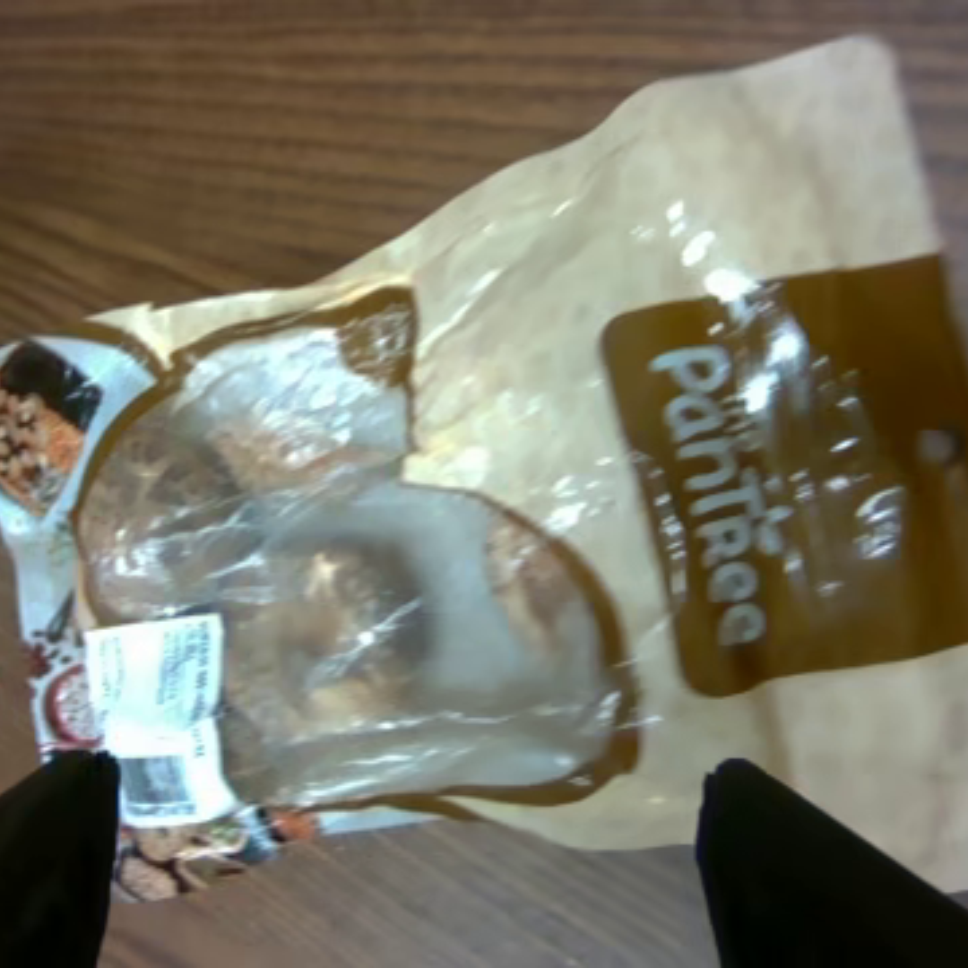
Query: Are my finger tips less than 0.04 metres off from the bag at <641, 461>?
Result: no
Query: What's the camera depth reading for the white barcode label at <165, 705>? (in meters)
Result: It's roughly 0.201 metres from the lens.
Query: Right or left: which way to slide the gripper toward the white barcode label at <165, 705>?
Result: Easy: left.
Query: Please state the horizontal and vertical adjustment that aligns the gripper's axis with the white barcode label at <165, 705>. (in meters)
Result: Move the gripper 0.058 metres left and 0.059 metres down.
